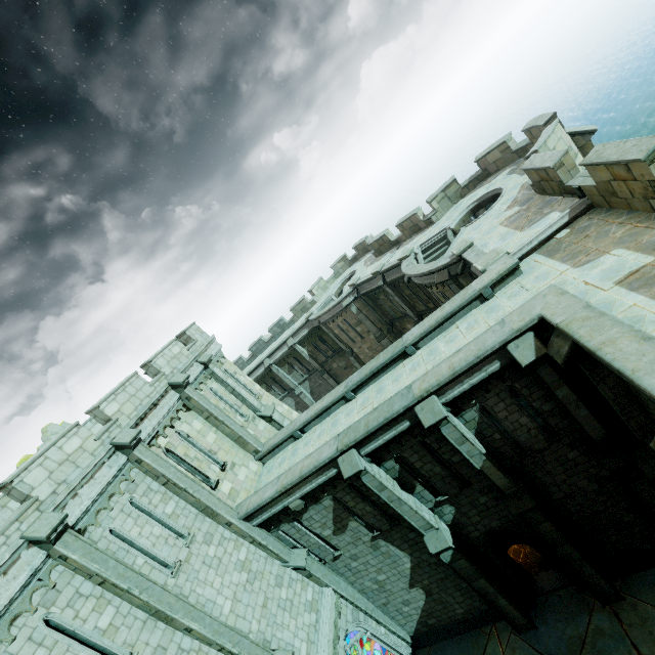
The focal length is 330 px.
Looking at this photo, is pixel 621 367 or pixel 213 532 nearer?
pixel 621 367

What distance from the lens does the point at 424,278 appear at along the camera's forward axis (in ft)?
58.6

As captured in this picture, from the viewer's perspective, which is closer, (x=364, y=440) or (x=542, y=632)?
(x=364, y=440)

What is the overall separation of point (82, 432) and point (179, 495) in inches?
156

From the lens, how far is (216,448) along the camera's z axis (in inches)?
573

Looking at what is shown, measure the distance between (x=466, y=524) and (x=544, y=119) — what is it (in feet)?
60.4

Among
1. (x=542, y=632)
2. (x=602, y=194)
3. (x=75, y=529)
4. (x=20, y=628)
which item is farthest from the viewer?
(x=542, y=632)

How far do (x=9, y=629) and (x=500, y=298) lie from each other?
1562 cm

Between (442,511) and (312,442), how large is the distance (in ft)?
17.9

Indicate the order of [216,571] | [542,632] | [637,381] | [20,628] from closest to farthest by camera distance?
1. [637,381]
2. [20,628]
3. [216,571]
4. [542,632]

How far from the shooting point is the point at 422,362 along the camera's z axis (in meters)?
11.9

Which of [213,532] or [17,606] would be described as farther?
[213,532]

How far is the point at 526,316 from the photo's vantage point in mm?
8562

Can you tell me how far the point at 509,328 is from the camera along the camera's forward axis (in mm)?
8742

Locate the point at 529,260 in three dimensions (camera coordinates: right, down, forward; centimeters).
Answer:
(708, -235, 1147)

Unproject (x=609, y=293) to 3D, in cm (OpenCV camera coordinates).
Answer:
(680, -83, 790)

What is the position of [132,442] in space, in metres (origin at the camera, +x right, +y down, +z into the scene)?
(-6.61, 3.90, 11.10)

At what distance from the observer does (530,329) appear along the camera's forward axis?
8523 millimetres

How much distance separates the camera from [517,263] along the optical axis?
11.0m

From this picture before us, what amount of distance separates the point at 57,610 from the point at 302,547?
26.5 feet

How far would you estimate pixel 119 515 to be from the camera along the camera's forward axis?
33.7 feet

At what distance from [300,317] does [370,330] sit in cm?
1021

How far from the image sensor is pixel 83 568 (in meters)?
8.59
